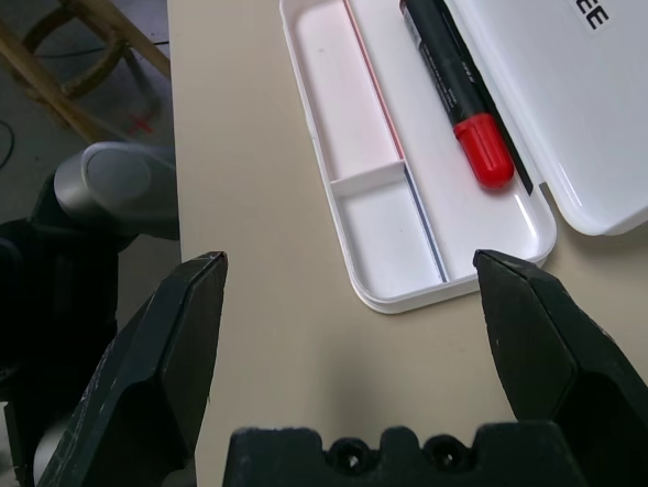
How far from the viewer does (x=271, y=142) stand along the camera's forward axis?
232 millimetres

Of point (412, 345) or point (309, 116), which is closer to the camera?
point (412, 345)

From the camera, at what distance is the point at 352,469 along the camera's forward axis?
0.060 meters

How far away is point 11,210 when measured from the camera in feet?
4.092

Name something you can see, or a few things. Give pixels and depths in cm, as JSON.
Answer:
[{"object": "open tray", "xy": [380, 204], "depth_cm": 20.3}]

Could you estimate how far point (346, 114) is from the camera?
0.226 meters

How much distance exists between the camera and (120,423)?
71mm

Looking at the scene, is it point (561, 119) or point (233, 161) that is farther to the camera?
point (233, 161)

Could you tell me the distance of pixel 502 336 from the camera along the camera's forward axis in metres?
0.104

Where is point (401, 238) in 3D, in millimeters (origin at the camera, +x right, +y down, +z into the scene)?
(34, -2, 194)

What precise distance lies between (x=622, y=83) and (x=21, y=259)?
14.99 inches

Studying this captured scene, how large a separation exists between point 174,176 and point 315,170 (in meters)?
0.255

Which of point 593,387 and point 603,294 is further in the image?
point 603,294

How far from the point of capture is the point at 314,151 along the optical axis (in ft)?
0.737

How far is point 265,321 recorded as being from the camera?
0.197 m

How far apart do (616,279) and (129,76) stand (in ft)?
4.796

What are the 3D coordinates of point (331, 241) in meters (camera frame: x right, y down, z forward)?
(0.004, -0.001, 0.205)

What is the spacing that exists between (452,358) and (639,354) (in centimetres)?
6.8
